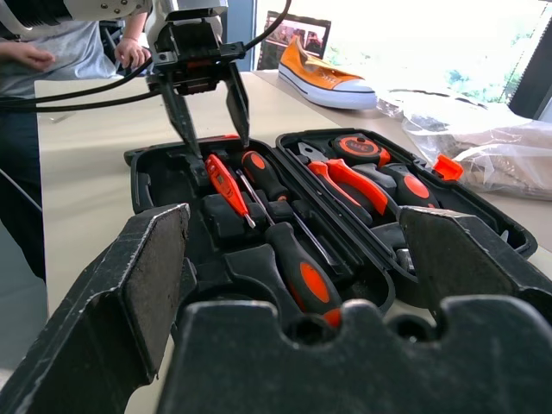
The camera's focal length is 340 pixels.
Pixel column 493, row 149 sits 38.4cm from the camera.
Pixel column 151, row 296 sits 6.8cm from the camera.
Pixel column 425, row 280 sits 8.6cm from the camera.
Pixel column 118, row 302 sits 5.7cm from the camera.
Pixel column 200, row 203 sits 29.0cm from the camera.
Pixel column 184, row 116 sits 29.7cm from the camera.
